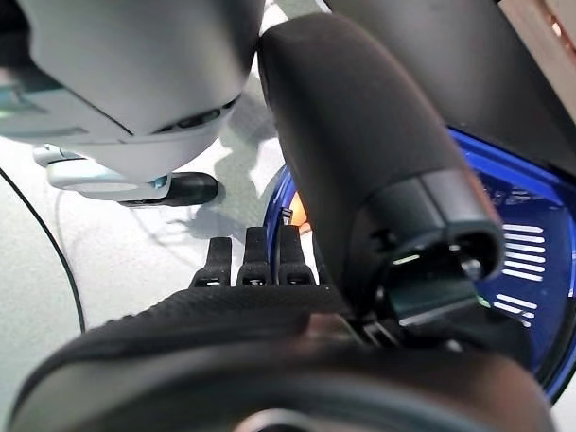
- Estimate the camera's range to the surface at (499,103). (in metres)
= 0.408
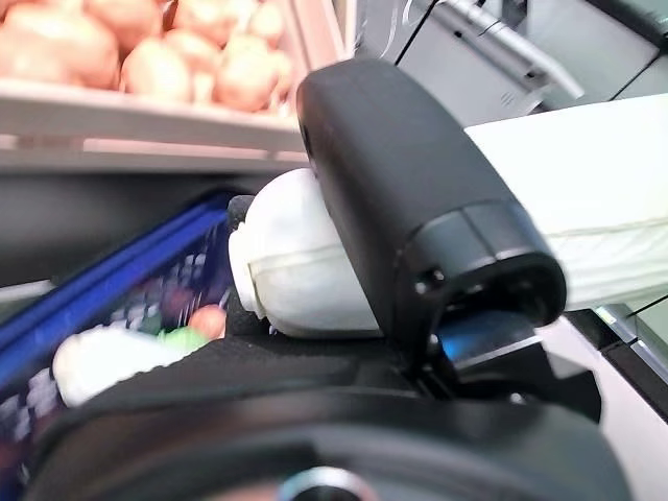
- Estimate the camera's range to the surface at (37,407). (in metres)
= 0.270
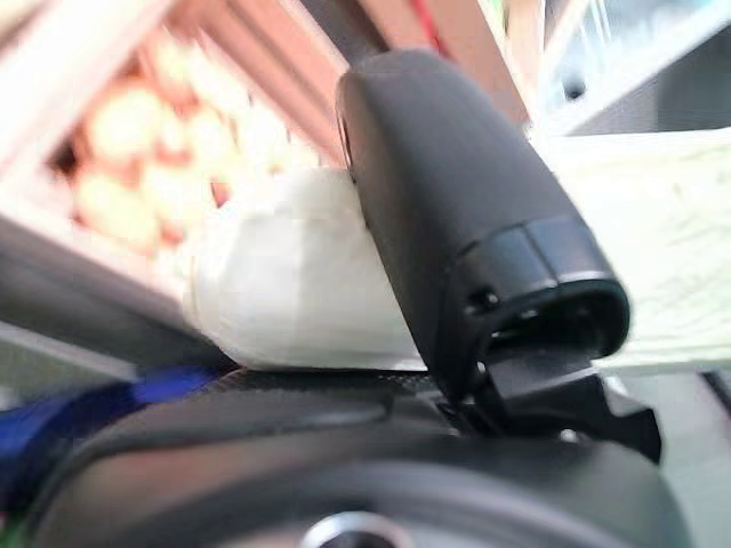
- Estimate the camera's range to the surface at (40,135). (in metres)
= 0.234
